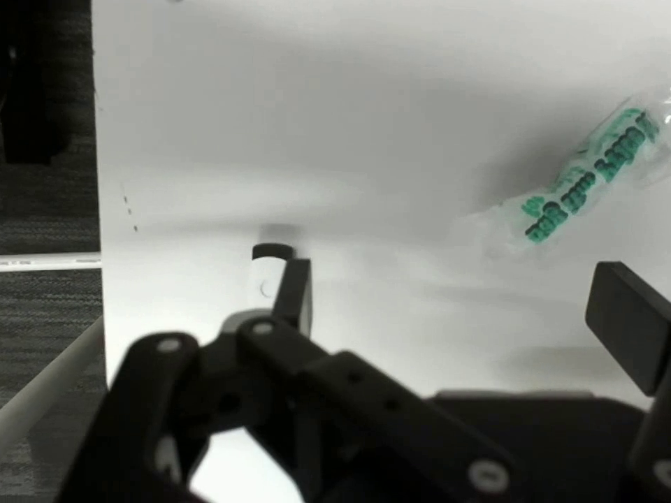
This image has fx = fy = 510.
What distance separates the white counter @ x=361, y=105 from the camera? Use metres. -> about 0.217 metres
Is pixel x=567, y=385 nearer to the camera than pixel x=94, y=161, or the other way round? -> pixel x=567, y=385
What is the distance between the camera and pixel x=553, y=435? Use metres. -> about 0.084 metres
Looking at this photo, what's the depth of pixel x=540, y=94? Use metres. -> about 0.216 metres
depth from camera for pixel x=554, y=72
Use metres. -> about 0.214 metres
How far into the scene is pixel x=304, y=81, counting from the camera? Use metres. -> about 0.215 metres
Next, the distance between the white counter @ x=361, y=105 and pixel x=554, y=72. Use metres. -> about 0.083 metres
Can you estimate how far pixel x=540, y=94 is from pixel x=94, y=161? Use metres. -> about 0.961 metres
